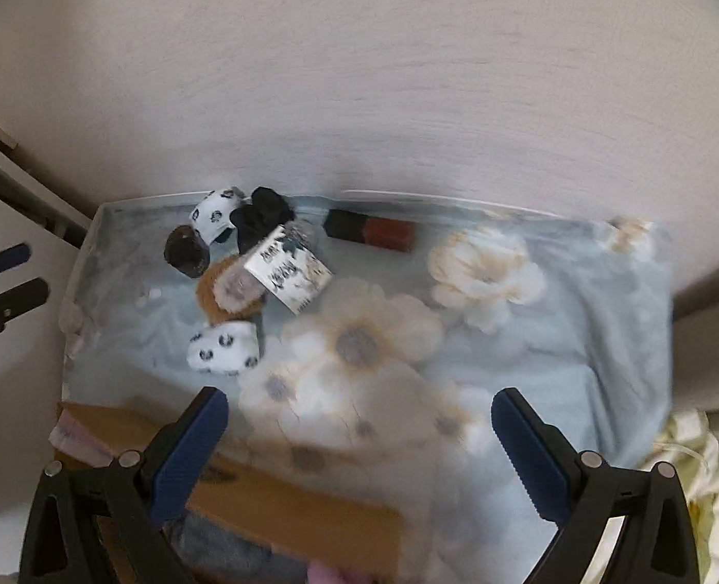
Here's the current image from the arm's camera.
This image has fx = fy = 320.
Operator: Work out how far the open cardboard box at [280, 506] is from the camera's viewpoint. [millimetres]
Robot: 169 mm
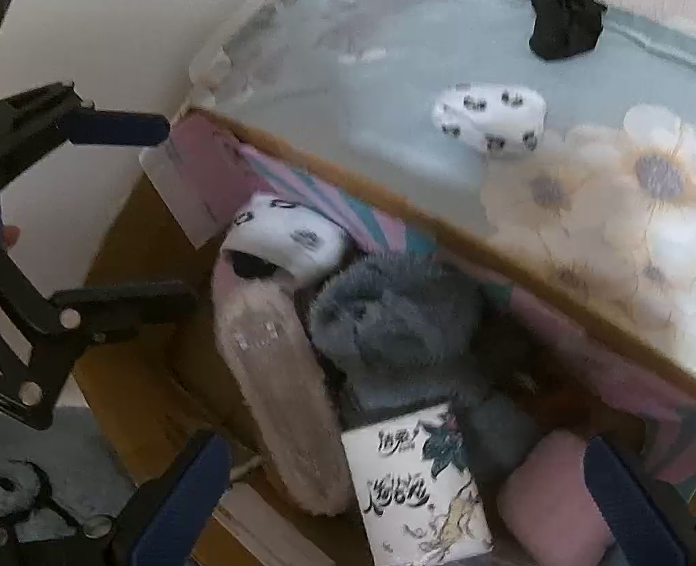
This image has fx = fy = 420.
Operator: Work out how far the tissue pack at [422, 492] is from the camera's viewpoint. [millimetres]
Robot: 138 mm
